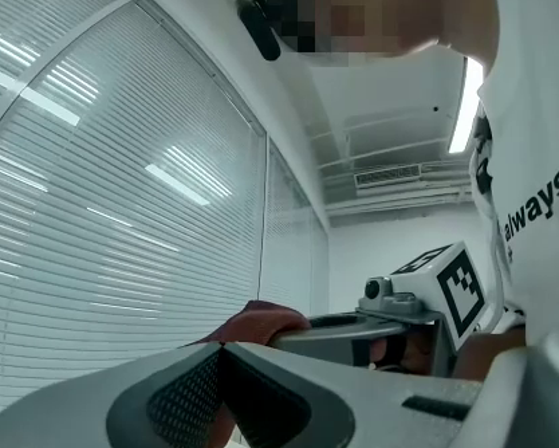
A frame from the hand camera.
More than 20 centimeters between the camera and the surface at 144,242? Return JSON.
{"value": true}

the surface at 240,125 or the surface at 180,252 nearer to camera
Return JSON.
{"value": "surface at 180,252"}

What is the distance between the camera and the surface at 381,263 in cm? Round it. Return JSON.
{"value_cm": 326}

Let me check the distance from the surface at 321,125 to the surface at 381,263. Answer in cm. Round it. Return JSON.
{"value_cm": 230}

please estimate depth for the surface at 304,81
Answer in cm. Round it. Return JSON.
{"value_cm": 225}

whats closer to the camera the surface at 103,314 or the surface at 321,125
Return JSON.
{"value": "surface at 103,314"}

